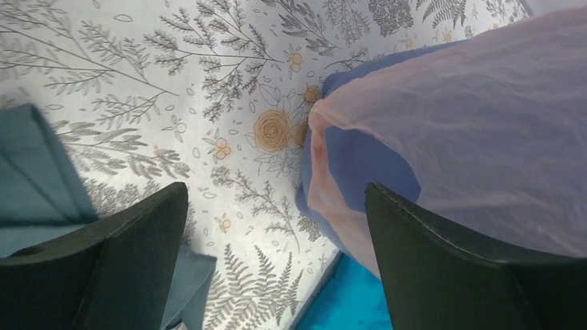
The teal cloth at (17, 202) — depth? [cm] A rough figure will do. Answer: 21cm
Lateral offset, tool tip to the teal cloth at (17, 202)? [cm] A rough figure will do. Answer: left: 16cm
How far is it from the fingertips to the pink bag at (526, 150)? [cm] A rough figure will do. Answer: 11cm
